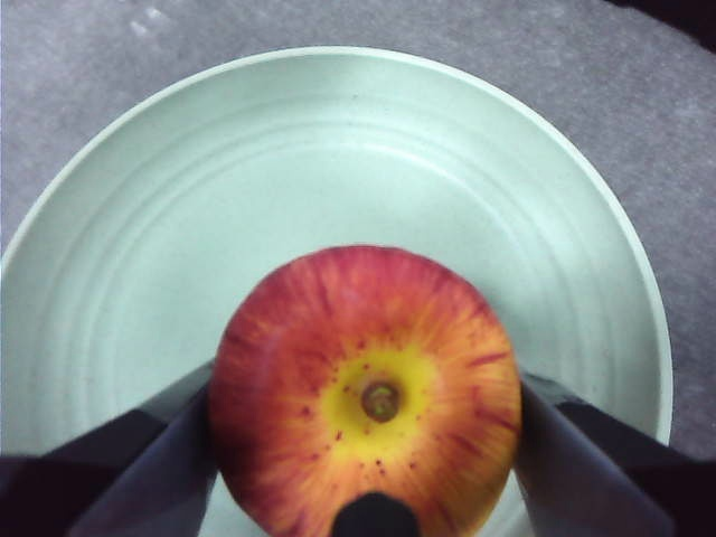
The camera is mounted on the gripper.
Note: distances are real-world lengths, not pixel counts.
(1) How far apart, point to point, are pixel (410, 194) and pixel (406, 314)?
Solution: 9.6 centimetres.
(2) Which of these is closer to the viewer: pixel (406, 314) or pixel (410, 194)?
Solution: Pixel (406, 314).
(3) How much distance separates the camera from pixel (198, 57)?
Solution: 21.5 centimetres.
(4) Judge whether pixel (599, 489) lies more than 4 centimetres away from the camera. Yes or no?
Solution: Yes.
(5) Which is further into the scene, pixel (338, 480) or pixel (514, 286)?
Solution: Pixel (514, 286).
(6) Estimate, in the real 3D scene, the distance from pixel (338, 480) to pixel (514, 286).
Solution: 10.4 centimetres.
